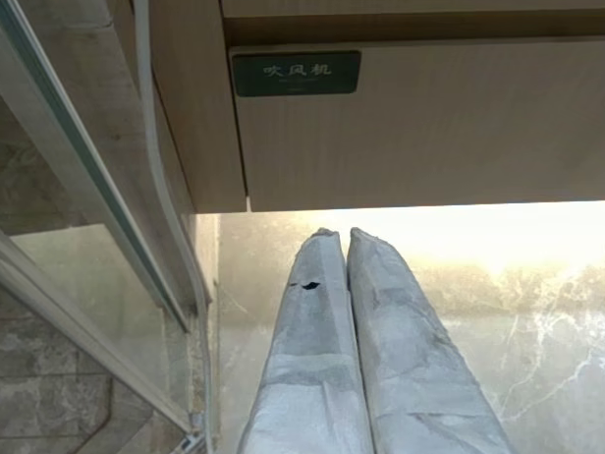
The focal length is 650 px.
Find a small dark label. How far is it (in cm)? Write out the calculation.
Location: (297, 74)
Opposite edges: (232, 76), (359, 71)
Span in the image = √((359 - 232)² + (76 - 71)²) = 127 px
Physical span ≈ 9.2 cm
Distance from the camera = focal length × physical span / span in the image = 650 × 9.2 / 127 = 47.1 cm
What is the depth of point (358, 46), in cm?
44.5
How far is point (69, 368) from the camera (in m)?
0.853
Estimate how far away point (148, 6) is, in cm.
39.6
